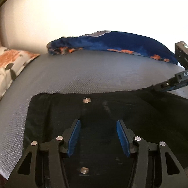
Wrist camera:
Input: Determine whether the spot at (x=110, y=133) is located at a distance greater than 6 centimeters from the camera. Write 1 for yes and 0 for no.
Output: 1
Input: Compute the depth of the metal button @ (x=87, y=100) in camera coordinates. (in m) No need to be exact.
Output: 0.16
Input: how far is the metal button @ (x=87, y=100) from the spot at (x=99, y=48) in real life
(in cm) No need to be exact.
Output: 34
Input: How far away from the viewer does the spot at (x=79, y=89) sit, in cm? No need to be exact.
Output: 23
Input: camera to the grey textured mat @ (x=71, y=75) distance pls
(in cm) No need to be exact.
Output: 28
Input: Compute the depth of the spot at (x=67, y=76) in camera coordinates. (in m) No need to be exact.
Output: 0.27
